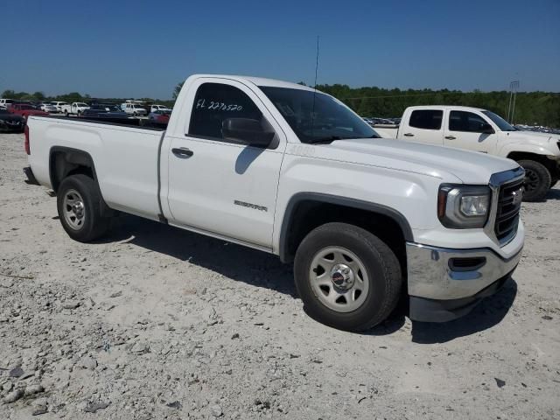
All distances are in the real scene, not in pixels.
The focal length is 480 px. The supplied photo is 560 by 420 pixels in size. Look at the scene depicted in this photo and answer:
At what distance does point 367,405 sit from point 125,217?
507 centimetres

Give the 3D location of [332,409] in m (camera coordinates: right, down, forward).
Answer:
(0.30, 1.15, 2.77)

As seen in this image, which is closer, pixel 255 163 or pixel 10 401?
pixel 10 401

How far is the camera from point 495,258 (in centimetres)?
329

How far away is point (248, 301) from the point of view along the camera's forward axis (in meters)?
4.23

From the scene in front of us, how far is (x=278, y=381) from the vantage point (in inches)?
120

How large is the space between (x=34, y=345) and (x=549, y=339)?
12.5 ft

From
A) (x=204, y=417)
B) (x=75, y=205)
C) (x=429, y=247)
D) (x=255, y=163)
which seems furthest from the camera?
(x=75, y=205)

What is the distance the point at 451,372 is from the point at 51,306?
3129mm

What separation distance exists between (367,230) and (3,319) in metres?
2.87

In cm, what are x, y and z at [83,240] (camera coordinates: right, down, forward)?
(-228, 35, 555)

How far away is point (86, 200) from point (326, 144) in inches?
117

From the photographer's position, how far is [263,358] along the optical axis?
130 inches

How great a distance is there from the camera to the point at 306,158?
3.68 metres

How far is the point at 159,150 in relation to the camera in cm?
454

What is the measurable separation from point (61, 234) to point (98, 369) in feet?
10.9

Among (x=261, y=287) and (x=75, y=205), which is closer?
(x=261, y=287)

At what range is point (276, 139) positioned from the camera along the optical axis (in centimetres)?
385

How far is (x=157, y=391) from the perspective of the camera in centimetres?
287

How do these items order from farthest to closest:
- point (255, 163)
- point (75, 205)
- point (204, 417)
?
point (75, 205), point (255, 163), point (204, 417)

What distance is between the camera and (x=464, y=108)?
35.4 ft

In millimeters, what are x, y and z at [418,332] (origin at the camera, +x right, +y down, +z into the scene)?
(1091, 960, 3770)
